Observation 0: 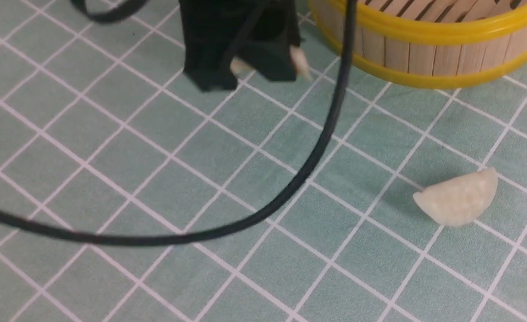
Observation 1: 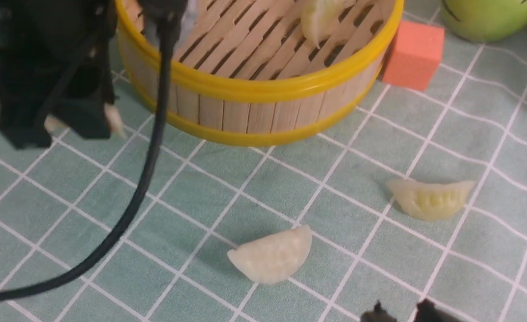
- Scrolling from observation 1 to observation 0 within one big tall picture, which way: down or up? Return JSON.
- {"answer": "down"}
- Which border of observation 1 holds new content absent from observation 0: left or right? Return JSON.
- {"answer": "right"}
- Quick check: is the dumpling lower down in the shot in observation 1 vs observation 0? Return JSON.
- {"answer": "yes"}
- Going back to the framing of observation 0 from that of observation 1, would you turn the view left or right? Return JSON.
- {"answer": "left"}
